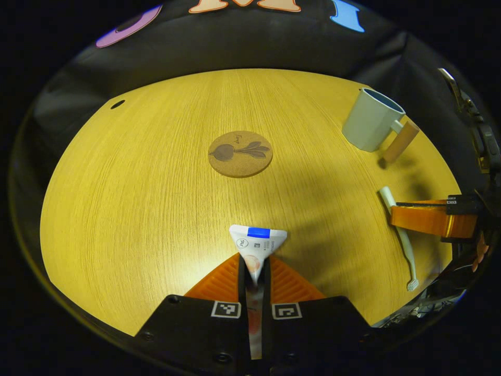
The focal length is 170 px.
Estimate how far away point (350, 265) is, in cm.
14.2
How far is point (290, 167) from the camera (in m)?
0.203
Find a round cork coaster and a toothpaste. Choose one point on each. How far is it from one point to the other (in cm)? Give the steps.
Round cork coaster: pixel (240, 150), depth ≈ 20.9 cm
Toothpaste: pixel (256, 241), depth ≈ 13.3 cm
Offset across the image ≈ 10.8 cm
Depth offset = 20.9 - 13.3 = 7.6 cm
Straight-line distance = √(offset across the image² + depth offset²) = √(10.8² + 7.6²) = 13.2 cm
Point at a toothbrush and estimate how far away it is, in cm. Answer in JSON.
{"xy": [386, 194], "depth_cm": 17.2}
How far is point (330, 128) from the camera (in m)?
0.253
